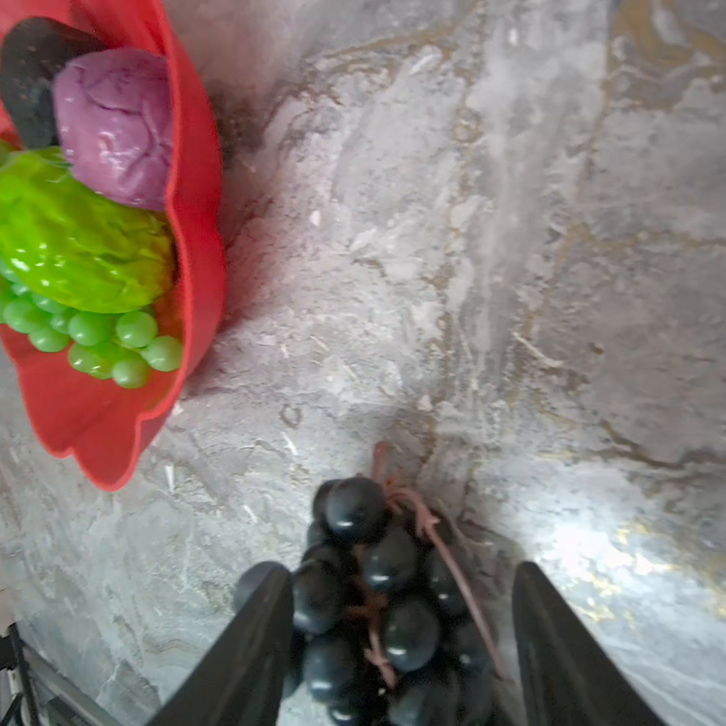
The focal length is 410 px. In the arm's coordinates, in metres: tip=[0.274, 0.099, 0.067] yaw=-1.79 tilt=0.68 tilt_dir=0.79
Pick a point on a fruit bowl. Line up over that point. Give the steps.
Fruit bowl: at (97, 421)
Spot straight below the gripper: (498, 496)
Gap right in the picture ~ -0.234 m
Gap up in the picture ~ -0.005 m (measured parallel to the ground, though from here the point appears above the landing spot)
Picture right, in the arm's axes = (cos(yaw), sin(yaw)) = (cos(-1.79), sin(-1.79)) = (-0.217, -0.976)
Picture up, in the arm's axes = (-sin(yaw), cos(yaw)) = (0.976, -0.217)
Move = gap right * picture right + gap up * picture up = -0.234 * (-0.217, -0.976) + (-0.005) * (0.976, -0.217) = (0.046, 0.229) m
Target = tip + move = (0.274, 0.099) + (0.046, 0.229) = (0.320, 0.328) m
Distance to move = sqrt(0.046**2 + 0.229**2) = 0.234 m
Lined up already (within 0.02 m)? 0.234 >= 0.02, so no
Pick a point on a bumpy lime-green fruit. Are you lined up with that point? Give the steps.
Bumpy lime-green fruit: at (85, 248)
Spot straight below the gripper: (498, 496)
Gap right in the picture ~ -0.180 m
Gap up in the picture ~ 0.084 m
Picture right, in the arm's axes = (cos(yaw), sin(yaw)) = (cos(-1.79), sin(-1.79)) = (-0.217, -0.976)
Picture up, in the arm's axes = (-sin(yaw), cos(yaw)) = (0.976, -0.217)
Move = gap right * picture right + gap up * picture up = -0.180 * (-0.217, -0.976) + 0.084 * (0.976, -0.217) = (0.121, 0.157) m
Target = tip + move = (0.274, 0.099) + (0.121, 0.157) = (0.395, 0.256) m
Distance to move = sqrt(0.121**2 + 0.157**2) = 0.198 m
Lined up (within 0.02 m)? 0.198 >= 0.02, so no
